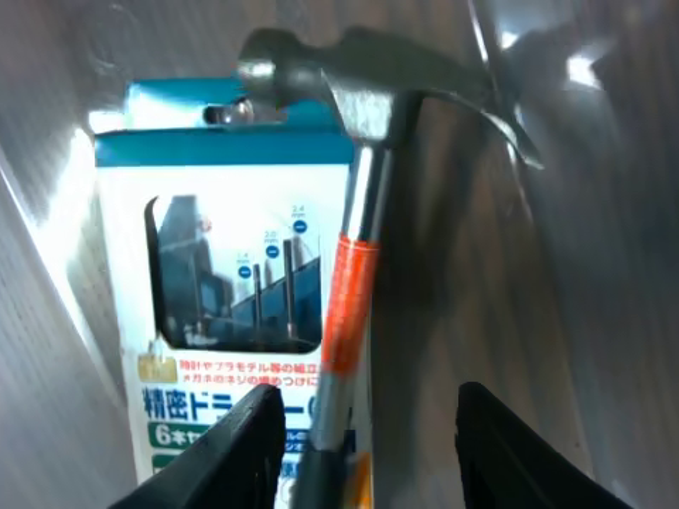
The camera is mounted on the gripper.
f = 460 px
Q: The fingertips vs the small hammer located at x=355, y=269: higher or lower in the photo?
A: lower
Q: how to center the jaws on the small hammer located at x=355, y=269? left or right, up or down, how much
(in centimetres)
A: left: 0.2 / up: 2.0
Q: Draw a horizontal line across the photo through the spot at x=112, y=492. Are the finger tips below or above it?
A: above
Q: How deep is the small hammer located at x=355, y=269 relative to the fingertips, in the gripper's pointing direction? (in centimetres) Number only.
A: 3.0
